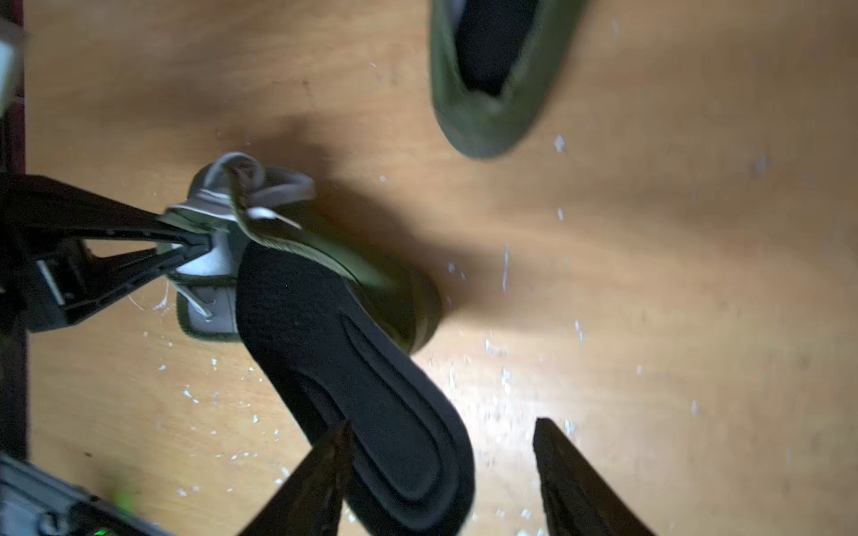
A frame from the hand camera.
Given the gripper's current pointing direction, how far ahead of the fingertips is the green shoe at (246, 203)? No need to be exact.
12 centimeters
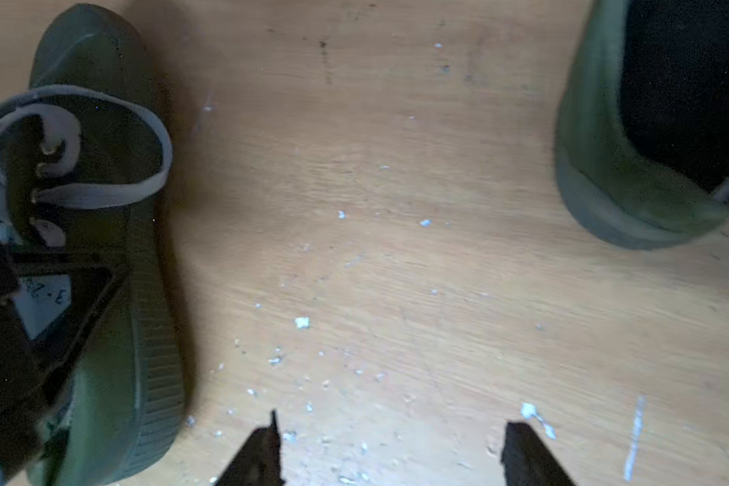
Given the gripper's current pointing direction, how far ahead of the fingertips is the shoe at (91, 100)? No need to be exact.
18 centimeters
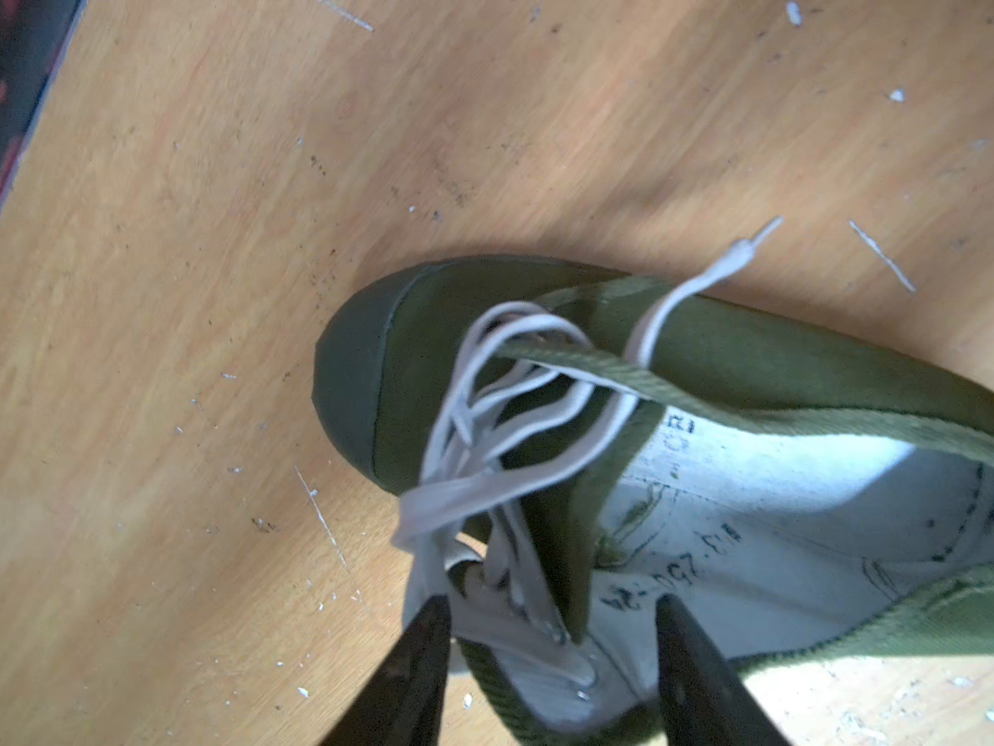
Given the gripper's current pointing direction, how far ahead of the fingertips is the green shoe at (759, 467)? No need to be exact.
5 centimeters
